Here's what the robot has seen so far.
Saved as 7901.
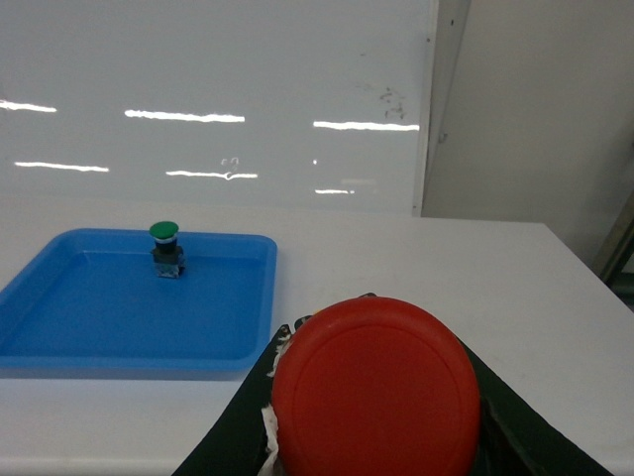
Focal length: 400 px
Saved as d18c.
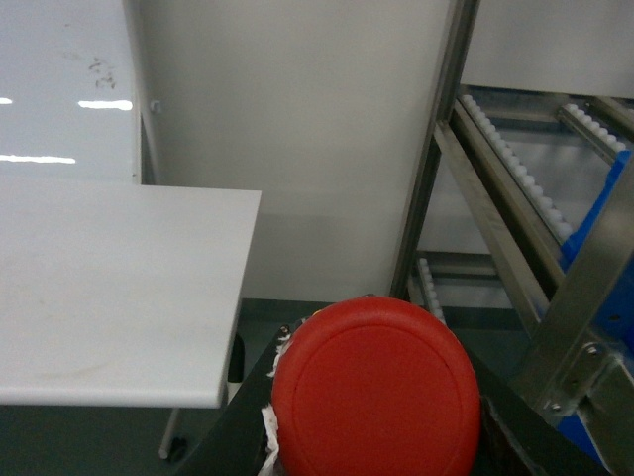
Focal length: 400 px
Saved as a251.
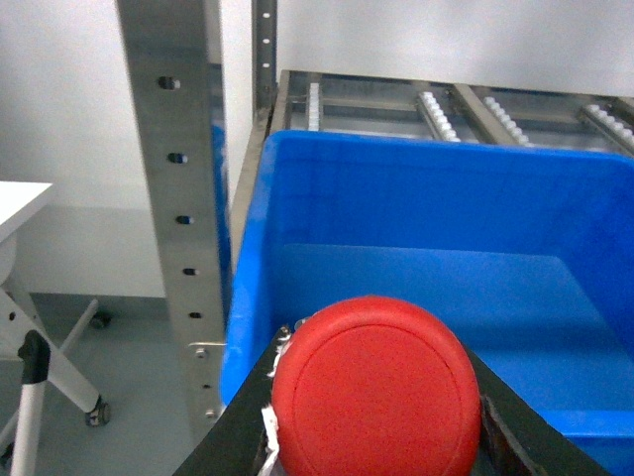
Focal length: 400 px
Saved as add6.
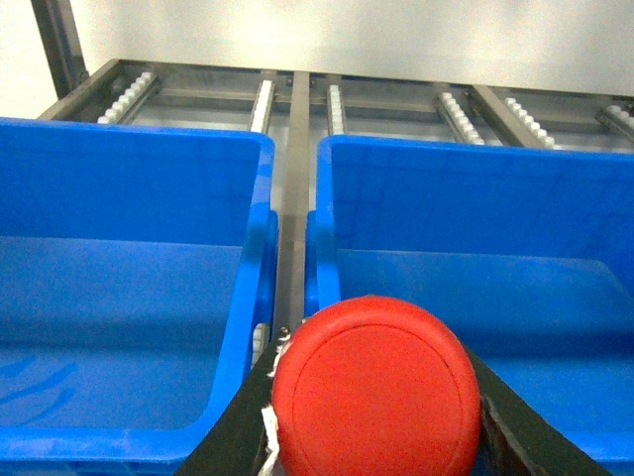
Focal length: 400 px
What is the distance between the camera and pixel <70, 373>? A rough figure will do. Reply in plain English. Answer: Estimated at 0.39 meters.
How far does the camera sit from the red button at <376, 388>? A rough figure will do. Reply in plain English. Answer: Somewhere near 0.07 meters.
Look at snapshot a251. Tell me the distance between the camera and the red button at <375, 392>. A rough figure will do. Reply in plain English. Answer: Around 0.07 meters.
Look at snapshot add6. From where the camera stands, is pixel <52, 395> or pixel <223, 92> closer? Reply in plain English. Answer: The closer one is pixel <52, 395>.
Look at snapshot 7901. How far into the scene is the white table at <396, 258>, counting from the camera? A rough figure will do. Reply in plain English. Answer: 0.67 meters.
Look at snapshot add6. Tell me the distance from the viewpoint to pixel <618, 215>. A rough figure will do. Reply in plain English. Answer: Around 0.51 meters.
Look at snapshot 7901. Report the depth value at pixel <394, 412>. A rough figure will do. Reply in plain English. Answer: About 0.07 meters from the camera.
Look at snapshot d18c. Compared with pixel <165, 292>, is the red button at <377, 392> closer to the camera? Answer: yes
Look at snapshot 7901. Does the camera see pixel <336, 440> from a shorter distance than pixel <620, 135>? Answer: yes
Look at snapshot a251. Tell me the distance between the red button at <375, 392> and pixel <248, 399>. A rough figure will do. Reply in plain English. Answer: Approximately 0.02 meters.
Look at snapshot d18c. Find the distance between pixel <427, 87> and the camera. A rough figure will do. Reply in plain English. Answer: About 1.05 meters from the camera.
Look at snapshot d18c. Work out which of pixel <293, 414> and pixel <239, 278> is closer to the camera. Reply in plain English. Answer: That would be pixel <293, 414>.
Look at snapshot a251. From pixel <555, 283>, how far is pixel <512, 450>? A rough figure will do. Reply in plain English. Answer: Roughly 0.53 meters.
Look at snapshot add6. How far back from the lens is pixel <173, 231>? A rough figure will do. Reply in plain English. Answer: Maybe 0.49 meters.
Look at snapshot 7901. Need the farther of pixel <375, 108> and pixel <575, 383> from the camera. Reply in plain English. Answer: Pixel <375, 108> is more distant.
